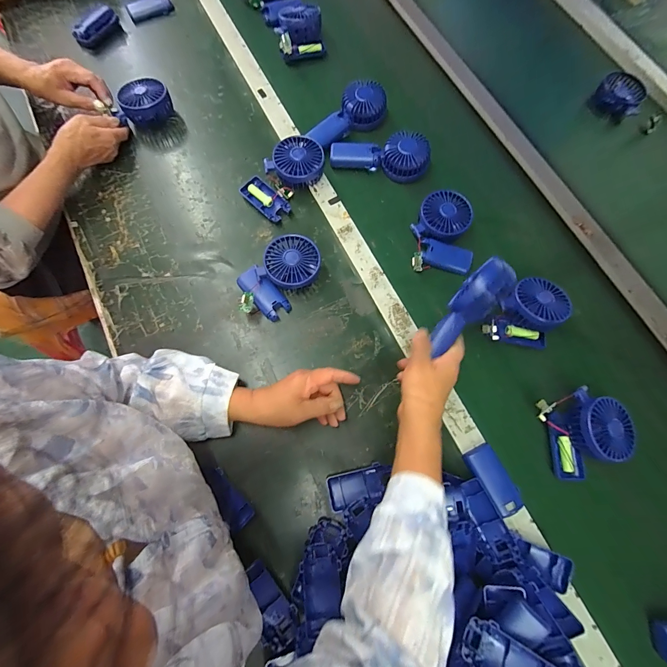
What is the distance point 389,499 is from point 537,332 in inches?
14.54

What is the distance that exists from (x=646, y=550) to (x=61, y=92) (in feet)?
3.793

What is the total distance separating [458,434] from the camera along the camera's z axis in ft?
1.538

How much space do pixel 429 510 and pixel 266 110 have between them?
0.728 m

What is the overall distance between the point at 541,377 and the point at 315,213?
1.538 ft

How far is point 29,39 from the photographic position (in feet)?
2.165

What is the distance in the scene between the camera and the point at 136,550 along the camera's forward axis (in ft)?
0.784

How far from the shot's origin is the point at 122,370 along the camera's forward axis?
39.9 cm

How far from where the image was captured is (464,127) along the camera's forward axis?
0.671m

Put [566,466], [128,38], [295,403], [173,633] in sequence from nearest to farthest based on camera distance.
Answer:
[173,633] < [295,403] < [566,466] < [128,38]

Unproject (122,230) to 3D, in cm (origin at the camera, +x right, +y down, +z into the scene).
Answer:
(-36.0, -17.6, 54.9)

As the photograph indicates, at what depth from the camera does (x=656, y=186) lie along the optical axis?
651 mm

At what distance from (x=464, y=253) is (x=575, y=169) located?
0.458m

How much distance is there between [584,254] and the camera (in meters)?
0.561

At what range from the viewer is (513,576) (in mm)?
376

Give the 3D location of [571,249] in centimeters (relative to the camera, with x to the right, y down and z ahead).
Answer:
(42.2, -14.9, 57.0)

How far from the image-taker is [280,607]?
40.1 cm

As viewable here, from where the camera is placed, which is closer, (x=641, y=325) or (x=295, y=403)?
(x=295, y=403)

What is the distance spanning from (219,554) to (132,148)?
0.674 meters

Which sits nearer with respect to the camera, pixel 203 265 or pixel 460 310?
pixel 460 310

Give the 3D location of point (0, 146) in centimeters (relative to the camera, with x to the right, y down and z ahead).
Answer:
(-51.9, -29.1, 50.1)

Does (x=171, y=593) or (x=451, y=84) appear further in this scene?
(x=451, y=84)

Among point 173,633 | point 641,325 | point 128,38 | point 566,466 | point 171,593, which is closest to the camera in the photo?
point 173,633
